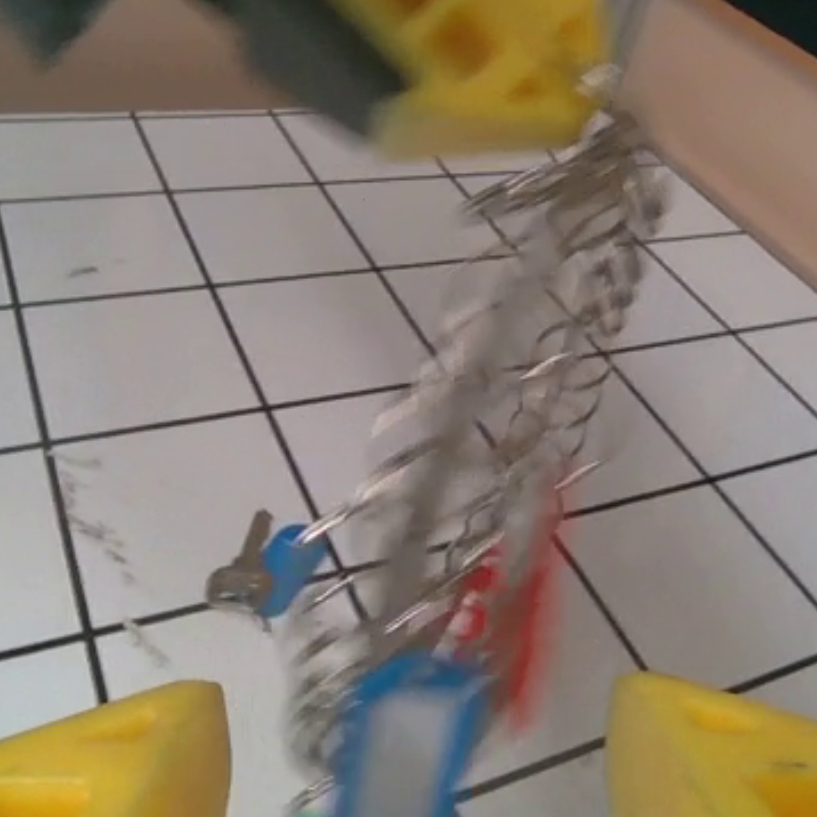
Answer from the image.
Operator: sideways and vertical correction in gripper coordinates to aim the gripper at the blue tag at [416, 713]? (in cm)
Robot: right by 0.1cm, down by 4.0cm
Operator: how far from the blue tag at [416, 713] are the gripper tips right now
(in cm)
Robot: 5.7cm
